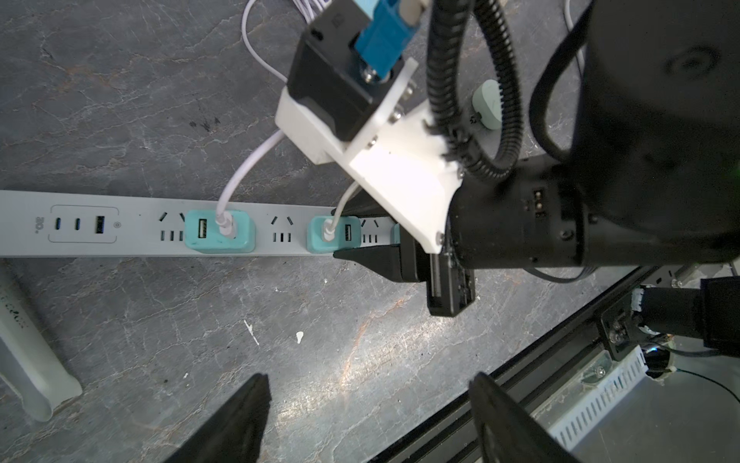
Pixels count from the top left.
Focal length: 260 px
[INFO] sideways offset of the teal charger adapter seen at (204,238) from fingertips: 11.5 centimetres to the left
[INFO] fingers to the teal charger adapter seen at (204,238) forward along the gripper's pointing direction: 9.9 centimetres
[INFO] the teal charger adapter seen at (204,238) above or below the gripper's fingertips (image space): above
